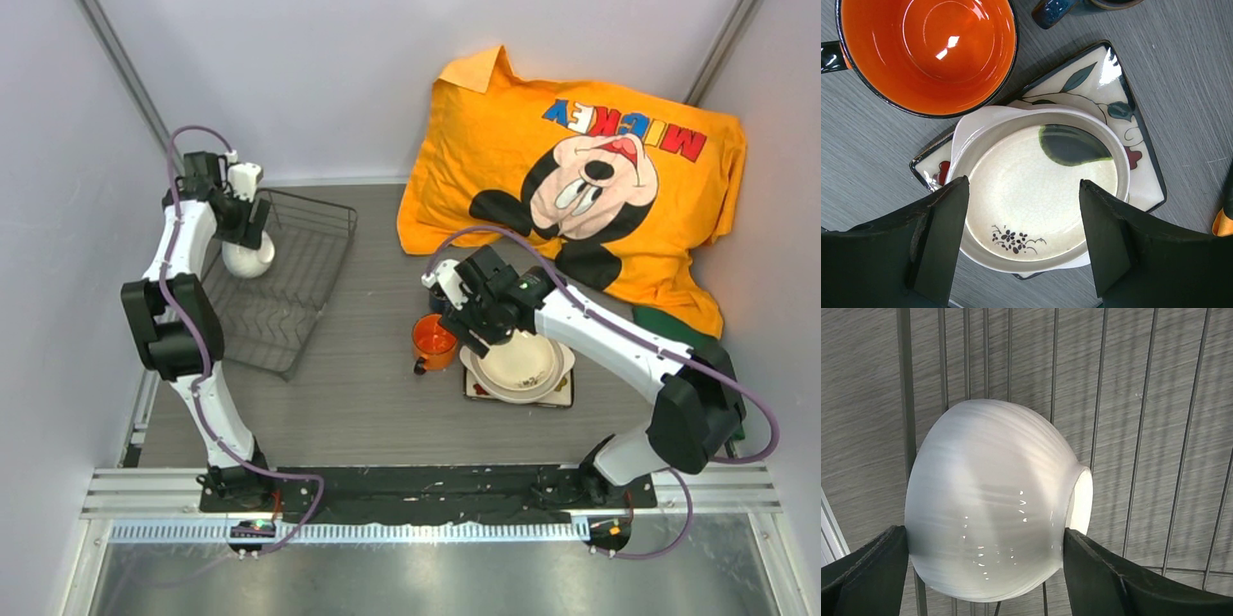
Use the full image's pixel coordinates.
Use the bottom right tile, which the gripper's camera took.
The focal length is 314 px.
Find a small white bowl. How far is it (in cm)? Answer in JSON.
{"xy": [987, 503], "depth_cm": 13.2}
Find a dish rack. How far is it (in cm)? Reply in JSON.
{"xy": [1182, 463], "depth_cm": 22.7}
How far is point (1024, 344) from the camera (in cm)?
22.6
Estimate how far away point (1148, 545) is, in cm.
25.5
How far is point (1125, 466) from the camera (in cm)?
24.0
